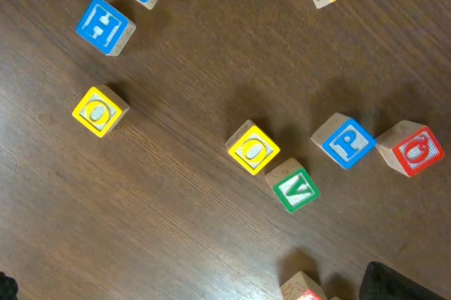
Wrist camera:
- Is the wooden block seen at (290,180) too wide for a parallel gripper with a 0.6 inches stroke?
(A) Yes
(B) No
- A
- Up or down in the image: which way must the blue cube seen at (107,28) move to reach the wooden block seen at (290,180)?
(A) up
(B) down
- B
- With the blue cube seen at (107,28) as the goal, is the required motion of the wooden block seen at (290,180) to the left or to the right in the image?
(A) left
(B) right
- A
